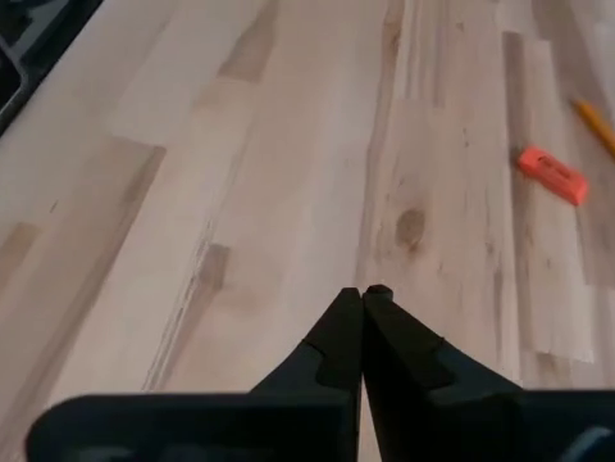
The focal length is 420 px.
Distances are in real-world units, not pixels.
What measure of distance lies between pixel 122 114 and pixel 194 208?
0.278 ft

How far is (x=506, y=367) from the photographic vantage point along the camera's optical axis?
20.9 cm

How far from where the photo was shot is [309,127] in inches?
10.87

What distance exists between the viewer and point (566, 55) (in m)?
0.341

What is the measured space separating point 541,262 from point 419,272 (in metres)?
0.077

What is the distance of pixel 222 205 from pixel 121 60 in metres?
0.137

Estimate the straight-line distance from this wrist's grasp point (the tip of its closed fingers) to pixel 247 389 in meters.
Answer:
0.110

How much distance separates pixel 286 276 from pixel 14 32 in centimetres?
22.0

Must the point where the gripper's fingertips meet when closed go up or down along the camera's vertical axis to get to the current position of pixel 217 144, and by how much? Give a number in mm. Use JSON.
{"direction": "up", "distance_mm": 73}

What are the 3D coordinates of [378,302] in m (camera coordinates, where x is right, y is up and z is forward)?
(0.016, -0.016, 0.093)

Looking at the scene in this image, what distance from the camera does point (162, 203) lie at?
0.239m

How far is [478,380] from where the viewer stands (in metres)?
0.059

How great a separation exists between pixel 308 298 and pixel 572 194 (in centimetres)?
18.7

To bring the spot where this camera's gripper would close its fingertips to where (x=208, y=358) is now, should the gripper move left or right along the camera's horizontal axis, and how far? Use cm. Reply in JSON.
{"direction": "left", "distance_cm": 6.3}

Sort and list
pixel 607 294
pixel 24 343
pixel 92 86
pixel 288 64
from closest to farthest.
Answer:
1. pixel 24 343
2. pixel 607 294
3. pixel 92 86
4. pixel 288 64

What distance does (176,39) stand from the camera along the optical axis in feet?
1.003

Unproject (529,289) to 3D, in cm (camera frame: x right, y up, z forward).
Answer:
(12.8, -3.4, 23.2)

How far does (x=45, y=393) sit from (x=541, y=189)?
300 millimetres

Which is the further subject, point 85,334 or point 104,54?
point 104,54

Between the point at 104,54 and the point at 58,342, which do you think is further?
the point at 104,54

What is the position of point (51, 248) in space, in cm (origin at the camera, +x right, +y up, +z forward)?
(-13.2, -0.9, 22.0)

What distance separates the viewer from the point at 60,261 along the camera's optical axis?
21.7cm

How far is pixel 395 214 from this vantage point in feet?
0.816

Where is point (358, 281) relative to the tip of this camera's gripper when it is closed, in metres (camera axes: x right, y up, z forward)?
(0.012, -0.008, 0.117)

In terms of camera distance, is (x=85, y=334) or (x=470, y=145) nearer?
(x=85, y=334)

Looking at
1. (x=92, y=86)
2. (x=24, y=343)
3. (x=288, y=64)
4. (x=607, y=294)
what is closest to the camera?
(x=24, y=343)

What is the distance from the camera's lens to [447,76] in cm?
31.4
